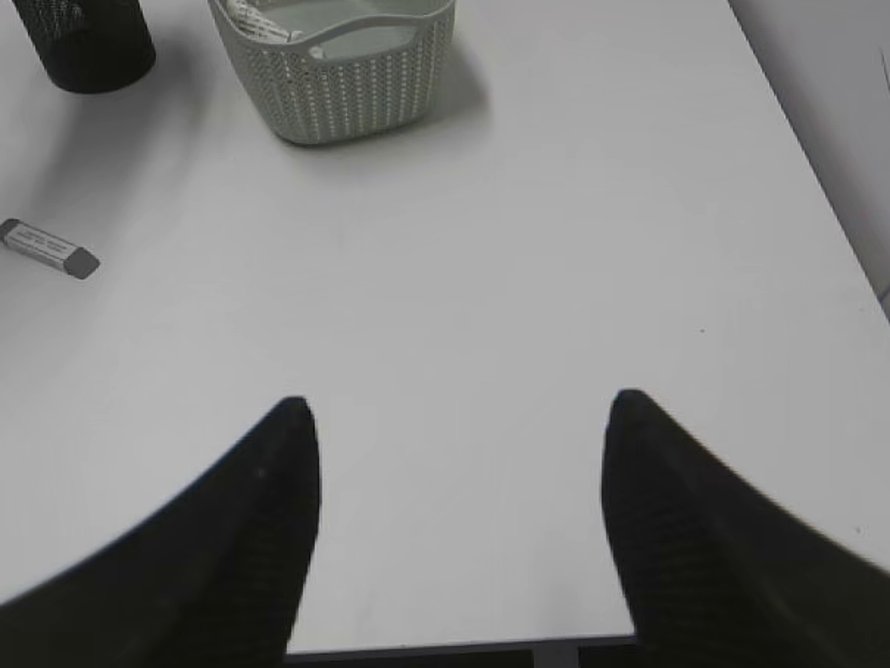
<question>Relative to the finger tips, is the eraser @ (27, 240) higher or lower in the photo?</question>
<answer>higher</answer>
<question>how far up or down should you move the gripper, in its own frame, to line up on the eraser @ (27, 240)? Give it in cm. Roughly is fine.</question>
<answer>7 cm down</answer>
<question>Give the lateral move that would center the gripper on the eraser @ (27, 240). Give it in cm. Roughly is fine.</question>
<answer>25 cm to the left</answer>
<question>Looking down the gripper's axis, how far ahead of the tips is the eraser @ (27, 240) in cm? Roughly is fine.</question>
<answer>31 cm</answer>
